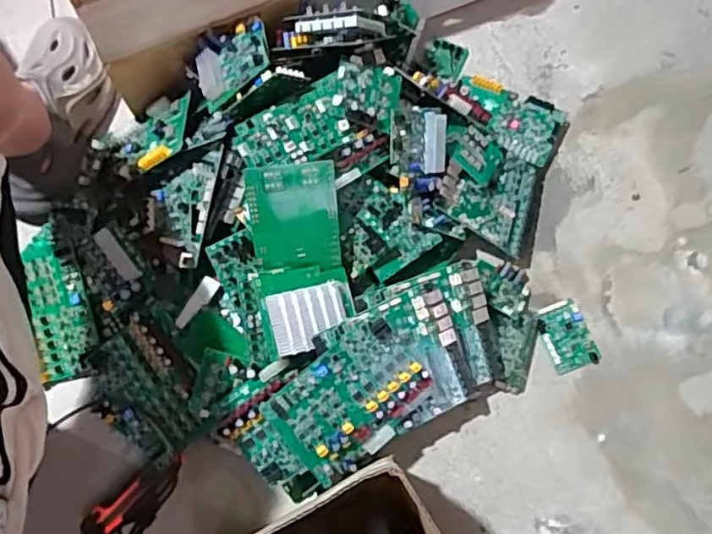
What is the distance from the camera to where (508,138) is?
899 mm

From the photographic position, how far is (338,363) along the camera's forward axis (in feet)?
2.229

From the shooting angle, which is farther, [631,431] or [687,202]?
[687,202]

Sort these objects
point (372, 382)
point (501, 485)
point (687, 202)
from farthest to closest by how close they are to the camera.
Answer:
1. point (687, 202)
2. point (501, 485)
3. point (372, 382)

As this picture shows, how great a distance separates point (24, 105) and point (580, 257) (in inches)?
27.75

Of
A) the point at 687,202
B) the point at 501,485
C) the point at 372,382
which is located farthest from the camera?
the point at 687,202

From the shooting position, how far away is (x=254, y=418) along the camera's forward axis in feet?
2.341

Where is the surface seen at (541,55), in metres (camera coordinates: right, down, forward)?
(0.288, -0.328, 0.970)

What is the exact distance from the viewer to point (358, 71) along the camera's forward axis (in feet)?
2.408

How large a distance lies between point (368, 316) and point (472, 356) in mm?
152

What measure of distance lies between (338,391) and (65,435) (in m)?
0.360

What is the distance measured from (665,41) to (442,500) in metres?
0.757

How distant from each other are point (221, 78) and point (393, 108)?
20.3 cm

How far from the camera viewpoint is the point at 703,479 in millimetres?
766

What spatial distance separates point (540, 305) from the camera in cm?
84.7

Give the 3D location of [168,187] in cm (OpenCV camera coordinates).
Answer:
(-22.9, -9.8, 76.6)

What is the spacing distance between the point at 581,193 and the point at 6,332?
73.9cm

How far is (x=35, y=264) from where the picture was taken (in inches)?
30.98

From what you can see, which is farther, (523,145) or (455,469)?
(523,145)

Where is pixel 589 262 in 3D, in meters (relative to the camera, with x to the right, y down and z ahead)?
(0.323, -0.006, 0.865)

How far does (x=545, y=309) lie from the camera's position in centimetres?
84.0

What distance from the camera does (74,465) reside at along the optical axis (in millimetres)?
765

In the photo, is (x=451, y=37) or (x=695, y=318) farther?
(x=451, y=37)
